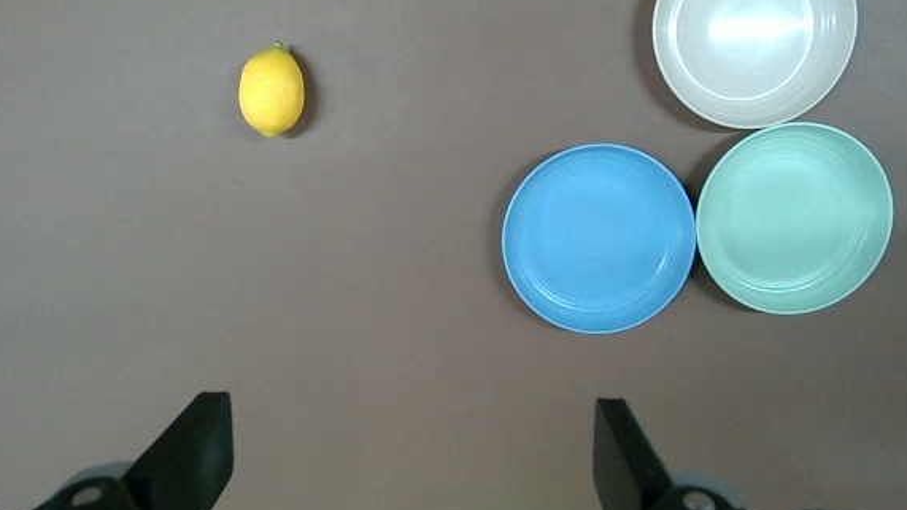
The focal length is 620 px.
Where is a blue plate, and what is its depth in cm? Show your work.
Pixel: (598, 237)
Endpoints: (502, 239), (694, 239)
Span in the image = 694 - 502 = 192 px
True span ≈ 19.7 cm
Distance = focal length × true span / span in the image = 620 × 19.7 / 192 = 63.6 cm
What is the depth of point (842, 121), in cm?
62.8
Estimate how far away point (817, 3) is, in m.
0.604
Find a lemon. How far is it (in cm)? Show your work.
Pixel: (274, 77)
Endpoints: (252, 58), (290, 125)
Span in the image = √((290 - 252)² + (125 - 58)²) = 77 px
True span ≈ 7.3 cm
Distance = focal length × true span / span in the image = 620 × 7.3 / 77 = 58.8 cm
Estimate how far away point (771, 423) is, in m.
0.672
